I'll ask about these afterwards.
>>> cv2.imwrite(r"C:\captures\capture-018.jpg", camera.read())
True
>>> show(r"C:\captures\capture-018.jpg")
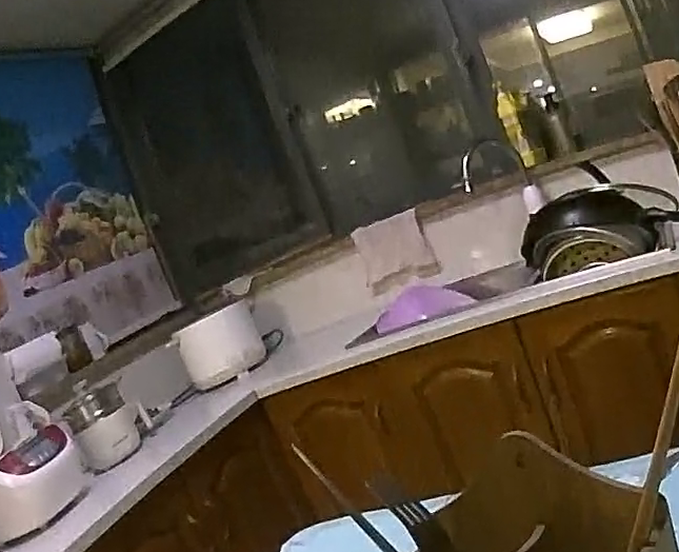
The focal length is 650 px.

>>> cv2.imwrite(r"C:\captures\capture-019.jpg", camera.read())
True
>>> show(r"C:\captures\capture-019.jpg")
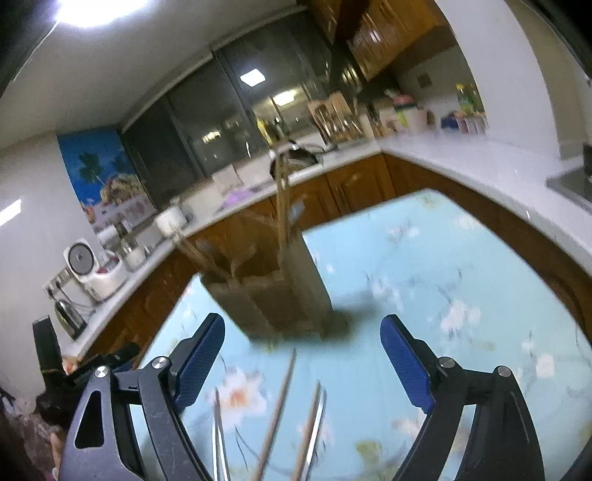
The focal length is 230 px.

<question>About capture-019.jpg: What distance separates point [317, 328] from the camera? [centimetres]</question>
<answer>27</answer>
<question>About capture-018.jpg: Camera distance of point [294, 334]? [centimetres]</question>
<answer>208</answer>
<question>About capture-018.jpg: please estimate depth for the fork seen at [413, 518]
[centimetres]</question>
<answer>33</answer>
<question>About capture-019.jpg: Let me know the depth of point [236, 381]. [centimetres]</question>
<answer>27</answer>
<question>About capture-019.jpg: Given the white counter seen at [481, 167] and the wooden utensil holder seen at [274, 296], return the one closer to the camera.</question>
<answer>wooden utensil holder</answer>
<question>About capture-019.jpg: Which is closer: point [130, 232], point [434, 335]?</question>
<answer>point [434, 335]</answer>
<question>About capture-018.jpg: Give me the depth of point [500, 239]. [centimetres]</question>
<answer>169</answer>
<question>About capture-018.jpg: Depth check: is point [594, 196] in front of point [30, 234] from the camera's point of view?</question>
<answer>yes</answer>
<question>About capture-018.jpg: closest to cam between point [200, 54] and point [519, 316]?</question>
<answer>point [519, 316]</answer>
